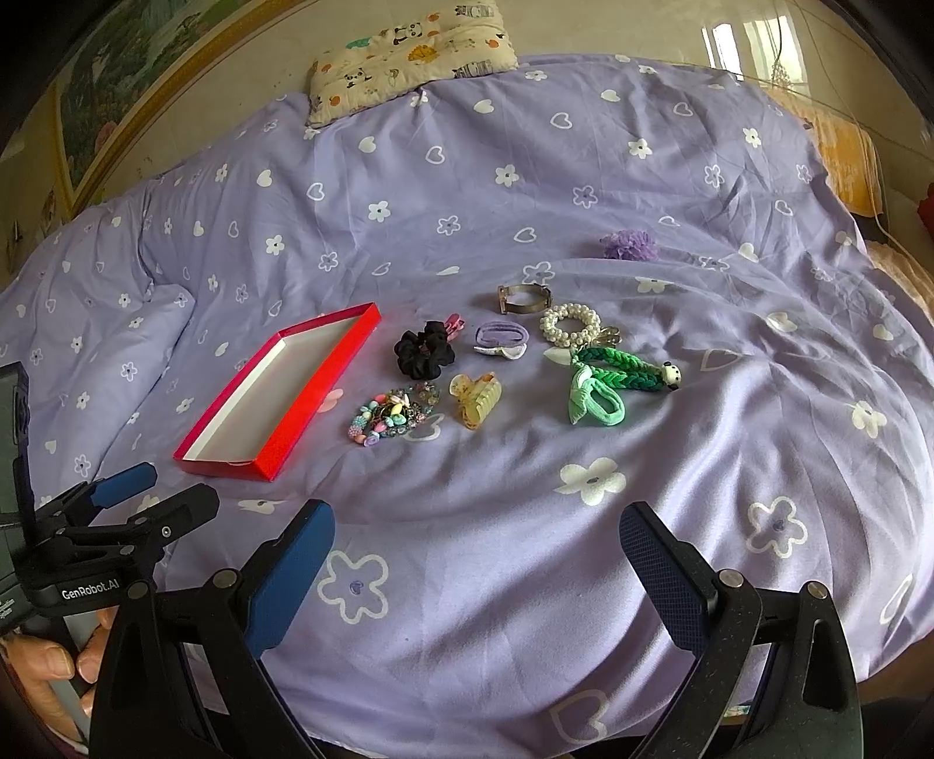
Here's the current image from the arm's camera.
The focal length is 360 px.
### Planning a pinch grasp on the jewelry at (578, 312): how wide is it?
Roughly 5.6 cm.

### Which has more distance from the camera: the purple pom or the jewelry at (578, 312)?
The purple pom.

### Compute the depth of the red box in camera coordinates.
Roughly 37.4 cm.

